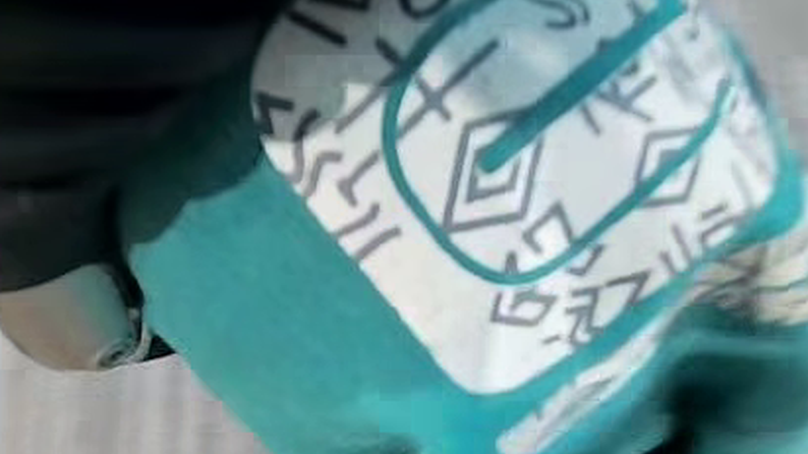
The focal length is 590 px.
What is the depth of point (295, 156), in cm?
6.4
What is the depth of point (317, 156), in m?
0.06
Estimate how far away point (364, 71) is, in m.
0.07
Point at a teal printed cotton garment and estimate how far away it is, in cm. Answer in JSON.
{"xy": [494, 244], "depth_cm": 6.6}
